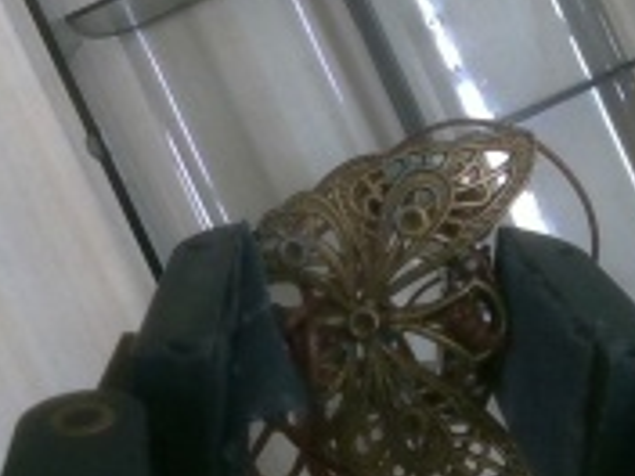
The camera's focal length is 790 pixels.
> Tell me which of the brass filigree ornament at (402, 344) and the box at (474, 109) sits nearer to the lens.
brass filigree ornament
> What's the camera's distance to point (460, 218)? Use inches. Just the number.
4.2
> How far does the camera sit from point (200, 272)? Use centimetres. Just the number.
9.1
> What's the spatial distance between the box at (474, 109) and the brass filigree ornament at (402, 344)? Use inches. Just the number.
4.2
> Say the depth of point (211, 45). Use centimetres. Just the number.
19.1
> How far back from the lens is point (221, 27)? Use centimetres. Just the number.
19.1
